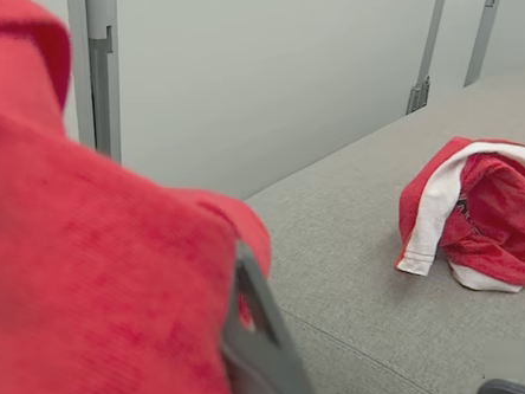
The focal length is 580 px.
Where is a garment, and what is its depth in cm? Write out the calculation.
Pixel: (500, 202)
Opposite edges: (479, 289), (516, 144)
Size in pixels = √((516 - 479)² + (289 - 144)²) = 150 px
True size ≈ 12.5 cm
Depth = focal length · true size / size in pixels = 580 · 12.5 / 150 = 48.3 cm
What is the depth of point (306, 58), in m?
1.07
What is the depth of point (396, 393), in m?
0.44
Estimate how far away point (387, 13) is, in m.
1.25
